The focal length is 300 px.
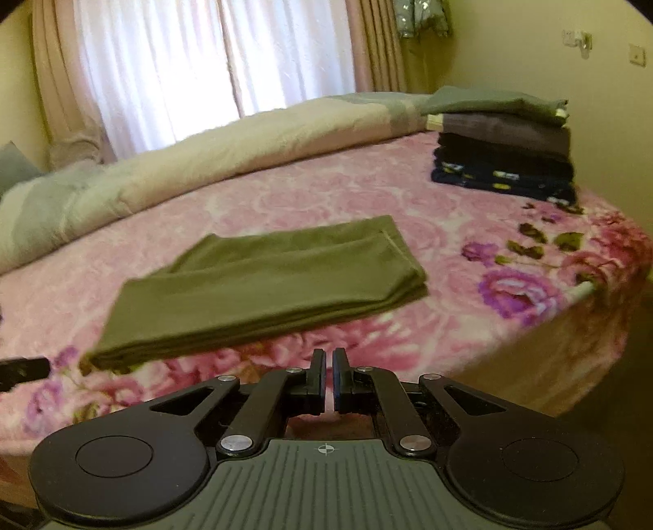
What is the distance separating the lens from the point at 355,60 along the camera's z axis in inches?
64.04

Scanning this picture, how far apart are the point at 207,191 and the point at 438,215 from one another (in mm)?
599

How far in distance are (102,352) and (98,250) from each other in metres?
0.488

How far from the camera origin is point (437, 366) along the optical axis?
25.2 centimetres

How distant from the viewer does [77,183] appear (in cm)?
86.4

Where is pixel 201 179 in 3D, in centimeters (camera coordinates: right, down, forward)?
(-35.0, -29.4, 77.7)

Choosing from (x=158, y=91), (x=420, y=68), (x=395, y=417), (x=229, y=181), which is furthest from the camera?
(x=420, y=68)

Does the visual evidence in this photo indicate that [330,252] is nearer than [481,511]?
No

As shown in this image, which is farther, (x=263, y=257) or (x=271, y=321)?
(x=263, y=257)

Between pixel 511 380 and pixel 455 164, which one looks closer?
pixel 511 380

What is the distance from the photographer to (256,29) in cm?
137.8

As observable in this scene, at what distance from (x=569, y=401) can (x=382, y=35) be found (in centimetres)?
218.5

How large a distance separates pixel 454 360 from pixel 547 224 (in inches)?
12.85

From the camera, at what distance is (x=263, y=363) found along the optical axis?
0.286m

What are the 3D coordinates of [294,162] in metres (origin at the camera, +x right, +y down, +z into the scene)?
(-0.091, -0.349, 0.828)

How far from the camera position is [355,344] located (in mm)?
287

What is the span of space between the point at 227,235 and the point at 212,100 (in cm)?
160.7

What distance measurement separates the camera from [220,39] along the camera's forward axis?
1.362m

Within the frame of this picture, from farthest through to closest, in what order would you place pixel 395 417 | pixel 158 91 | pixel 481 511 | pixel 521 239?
pixel 158 91 > pixel 521 239 > pixel 395 417 > pixel 481 511

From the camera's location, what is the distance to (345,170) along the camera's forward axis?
0.711m

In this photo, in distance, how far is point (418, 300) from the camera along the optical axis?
31.9 cm

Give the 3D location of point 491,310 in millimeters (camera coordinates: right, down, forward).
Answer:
(173, 27, 287)

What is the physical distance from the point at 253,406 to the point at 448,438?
1.97 inches
